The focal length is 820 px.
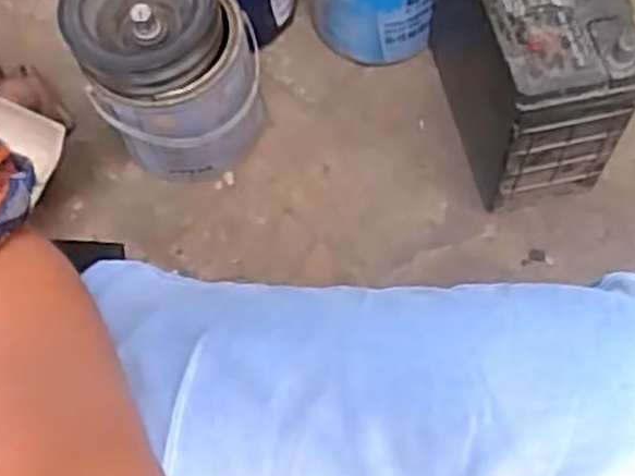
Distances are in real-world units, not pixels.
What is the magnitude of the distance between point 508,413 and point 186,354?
0.160m

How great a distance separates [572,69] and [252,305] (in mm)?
407

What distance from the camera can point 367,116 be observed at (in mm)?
920

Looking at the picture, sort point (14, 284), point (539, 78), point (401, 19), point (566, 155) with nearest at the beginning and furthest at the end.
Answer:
point (14, 284), point (539, 78), point (566, 155), point (401, 19)

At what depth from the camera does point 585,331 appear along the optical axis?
30.4cm

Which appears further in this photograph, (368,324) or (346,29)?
(346,29)

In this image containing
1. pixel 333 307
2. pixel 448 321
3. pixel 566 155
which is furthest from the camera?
pixel 566 155

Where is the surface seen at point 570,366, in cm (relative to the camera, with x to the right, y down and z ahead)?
(9.3, 4.7, 29.7)

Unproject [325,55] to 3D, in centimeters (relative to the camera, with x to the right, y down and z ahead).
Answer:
(1.0, -21.2, 96.7)

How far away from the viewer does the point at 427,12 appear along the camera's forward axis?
90.0 centimetres

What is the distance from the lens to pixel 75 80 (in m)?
0.941

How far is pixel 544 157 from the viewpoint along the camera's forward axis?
0.769 metres

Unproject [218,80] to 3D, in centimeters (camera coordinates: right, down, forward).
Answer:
(-9.3, -14.8, 78.9)

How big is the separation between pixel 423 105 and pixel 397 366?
0.635 meters

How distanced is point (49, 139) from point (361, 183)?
12.34 inches

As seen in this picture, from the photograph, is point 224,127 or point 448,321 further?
point 224,127

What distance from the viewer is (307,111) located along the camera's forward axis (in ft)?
3.046

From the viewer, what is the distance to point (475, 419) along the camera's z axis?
306 millimetres

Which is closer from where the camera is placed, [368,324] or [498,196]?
[368,324]

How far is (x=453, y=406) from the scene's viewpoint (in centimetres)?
31.1

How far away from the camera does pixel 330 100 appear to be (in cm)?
93.0

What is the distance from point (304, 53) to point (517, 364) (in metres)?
0.717

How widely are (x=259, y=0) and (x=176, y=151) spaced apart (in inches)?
8.41
